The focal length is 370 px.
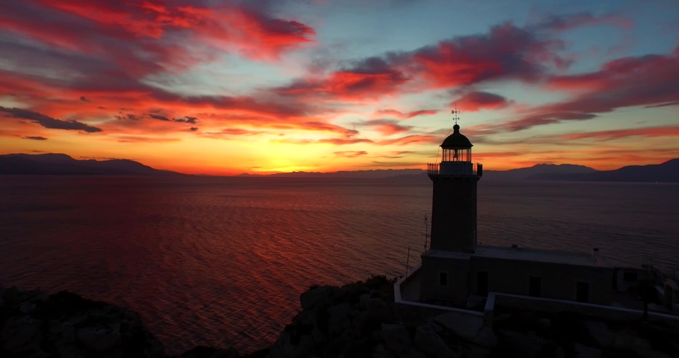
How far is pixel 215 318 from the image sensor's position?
98.7 ft

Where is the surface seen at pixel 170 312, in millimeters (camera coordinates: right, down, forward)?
(-14141, 11192, 31125)

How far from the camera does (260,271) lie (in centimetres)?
4222

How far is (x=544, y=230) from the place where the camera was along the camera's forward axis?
6744cm

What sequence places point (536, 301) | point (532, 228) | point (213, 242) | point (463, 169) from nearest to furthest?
point (536, 301), point (463, 169), point (213, 242), point (532, 228)

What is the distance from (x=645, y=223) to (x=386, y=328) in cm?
8341

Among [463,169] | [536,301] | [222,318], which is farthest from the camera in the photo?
[222,318]

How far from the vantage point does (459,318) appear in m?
18.9

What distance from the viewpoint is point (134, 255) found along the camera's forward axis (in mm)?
48812

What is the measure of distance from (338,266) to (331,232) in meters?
23.0

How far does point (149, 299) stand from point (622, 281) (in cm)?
3680

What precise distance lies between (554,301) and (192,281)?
1306 inches

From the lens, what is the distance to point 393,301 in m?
20.7

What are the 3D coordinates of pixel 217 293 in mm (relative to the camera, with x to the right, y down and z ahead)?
(-11653, 10934, 35406)

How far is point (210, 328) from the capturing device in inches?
1123

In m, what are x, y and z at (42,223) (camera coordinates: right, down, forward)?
(-57.17, 8.65, 71.50)

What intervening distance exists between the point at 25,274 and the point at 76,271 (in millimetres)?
4353

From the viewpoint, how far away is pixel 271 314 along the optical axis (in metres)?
31.0

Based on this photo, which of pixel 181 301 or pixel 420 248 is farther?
pixel 420 248

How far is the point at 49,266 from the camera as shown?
137 feet

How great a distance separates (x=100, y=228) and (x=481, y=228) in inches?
2800

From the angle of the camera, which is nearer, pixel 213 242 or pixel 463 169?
pixel 463 169

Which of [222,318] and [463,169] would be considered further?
[222,318]
